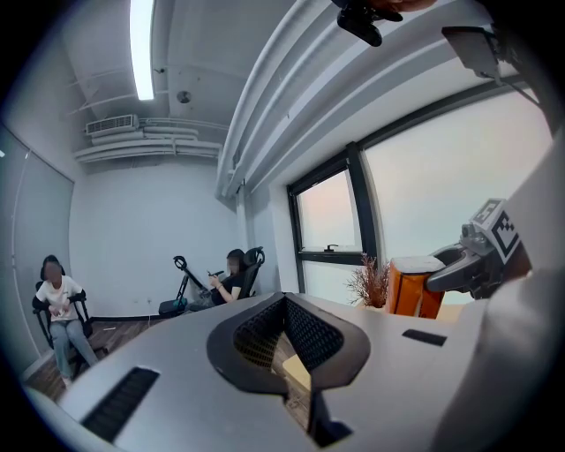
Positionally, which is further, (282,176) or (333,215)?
(282,176)

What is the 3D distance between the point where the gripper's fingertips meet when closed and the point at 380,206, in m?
1.04

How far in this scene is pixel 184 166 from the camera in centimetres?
191.9

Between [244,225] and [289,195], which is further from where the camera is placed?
[244,225]

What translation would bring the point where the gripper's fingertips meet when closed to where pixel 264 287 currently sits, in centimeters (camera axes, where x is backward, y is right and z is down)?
(-184.9, -28.6, 87.0)

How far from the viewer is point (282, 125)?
3.219ft

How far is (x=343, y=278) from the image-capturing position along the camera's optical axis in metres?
1.16

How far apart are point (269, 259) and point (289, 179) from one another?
39.59 inches

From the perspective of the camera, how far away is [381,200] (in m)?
0.83

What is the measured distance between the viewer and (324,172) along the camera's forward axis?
1.16 meters

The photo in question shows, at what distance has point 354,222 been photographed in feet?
3.30

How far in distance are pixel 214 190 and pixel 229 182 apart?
0.40m

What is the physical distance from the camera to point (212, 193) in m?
2.16

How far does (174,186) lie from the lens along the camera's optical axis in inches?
71.81

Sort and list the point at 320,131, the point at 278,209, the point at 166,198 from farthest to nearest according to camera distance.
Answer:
the point at 166,198, the point at 278,209, the point at 320,131

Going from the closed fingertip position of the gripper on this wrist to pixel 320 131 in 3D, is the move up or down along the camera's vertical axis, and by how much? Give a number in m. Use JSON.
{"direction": "up", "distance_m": 0.747}

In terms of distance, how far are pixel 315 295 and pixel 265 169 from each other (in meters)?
1.67

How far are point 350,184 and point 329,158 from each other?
320mm

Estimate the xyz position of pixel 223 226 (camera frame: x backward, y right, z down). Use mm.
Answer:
(-2220, -1022, -27)

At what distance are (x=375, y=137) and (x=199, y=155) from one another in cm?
266.1

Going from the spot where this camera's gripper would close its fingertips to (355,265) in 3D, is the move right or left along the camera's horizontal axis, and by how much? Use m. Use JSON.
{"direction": "right", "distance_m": 0.587}

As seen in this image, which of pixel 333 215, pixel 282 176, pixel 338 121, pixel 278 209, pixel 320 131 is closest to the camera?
pixel 338 121

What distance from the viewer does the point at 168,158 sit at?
1770mm

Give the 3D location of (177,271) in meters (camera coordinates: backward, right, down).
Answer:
(-1.740, -1.668, 0.691)

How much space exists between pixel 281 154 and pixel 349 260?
120.9 cm

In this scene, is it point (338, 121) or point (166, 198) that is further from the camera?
point (166, 198)

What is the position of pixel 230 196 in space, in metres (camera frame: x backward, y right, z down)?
(-2.216, -0.900, -0.553)
